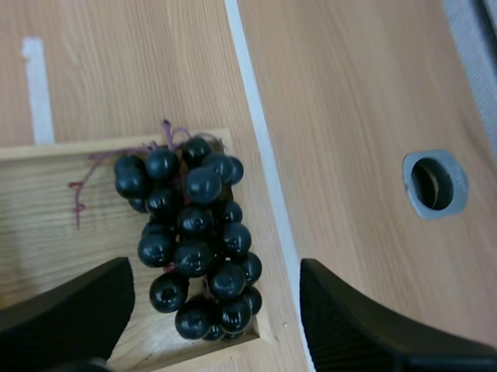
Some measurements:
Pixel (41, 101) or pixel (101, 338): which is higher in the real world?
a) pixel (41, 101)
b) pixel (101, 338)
b) pixel (101, 338)
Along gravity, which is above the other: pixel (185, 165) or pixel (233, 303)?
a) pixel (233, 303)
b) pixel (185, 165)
a) pixel (233, 303)
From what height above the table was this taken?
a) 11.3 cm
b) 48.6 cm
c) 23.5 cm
c) 23.5 cm
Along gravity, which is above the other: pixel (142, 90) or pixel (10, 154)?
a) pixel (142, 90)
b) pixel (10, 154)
b) pixel (10, 154)
